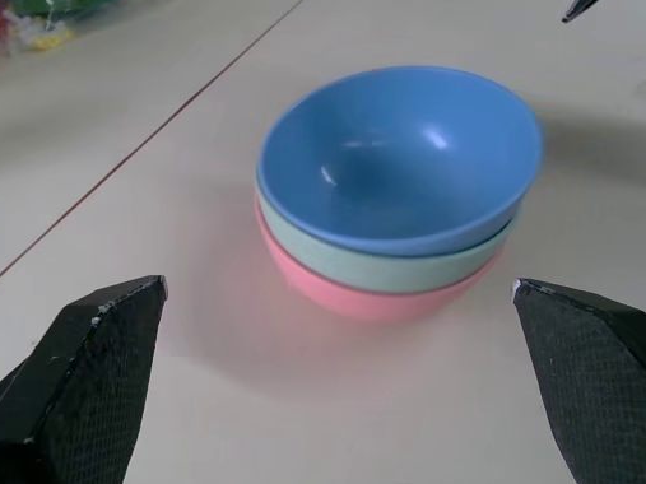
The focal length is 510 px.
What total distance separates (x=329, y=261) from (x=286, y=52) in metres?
0.274

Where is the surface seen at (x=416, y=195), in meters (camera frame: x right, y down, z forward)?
(0.052, -0.026, 0.289)

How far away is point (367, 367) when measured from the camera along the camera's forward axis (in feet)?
0.784

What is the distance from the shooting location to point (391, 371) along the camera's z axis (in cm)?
23.9

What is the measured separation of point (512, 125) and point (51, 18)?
0.381 meters

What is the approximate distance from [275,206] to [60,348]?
0.512 ft

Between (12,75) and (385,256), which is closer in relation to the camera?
(385,256)

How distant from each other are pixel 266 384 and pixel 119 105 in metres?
0.251

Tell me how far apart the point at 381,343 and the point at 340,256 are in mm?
65

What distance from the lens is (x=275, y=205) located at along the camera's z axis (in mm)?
218

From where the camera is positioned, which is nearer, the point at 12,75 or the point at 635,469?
the point at 635,469

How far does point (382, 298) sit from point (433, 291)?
0.022 m

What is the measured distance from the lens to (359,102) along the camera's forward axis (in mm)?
285

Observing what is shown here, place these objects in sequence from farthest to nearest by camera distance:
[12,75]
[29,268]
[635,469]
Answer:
[12,75]
[29,268]
[635,469]

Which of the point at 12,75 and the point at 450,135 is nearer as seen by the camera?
the point at 450,135

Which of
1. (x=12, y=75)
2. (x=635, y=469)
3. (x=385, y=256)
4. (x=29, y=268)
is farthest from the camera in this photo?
(x=12, y=75)

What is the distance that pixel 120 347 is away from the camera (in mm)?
76

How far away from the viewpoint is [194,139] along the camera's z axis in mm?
344

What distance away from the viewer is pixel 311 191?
0.276 meters

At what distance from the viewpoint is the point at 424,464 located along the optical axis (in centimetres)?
21.4

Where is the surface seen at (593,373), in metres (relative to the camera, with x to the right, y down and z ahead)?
(0.041, 0.020, 0.078)

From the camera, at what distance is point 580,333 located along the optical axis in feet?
0.269

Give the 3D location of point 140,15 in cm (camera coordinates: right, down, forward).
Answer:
(-16.7, -20.8, 45.5)
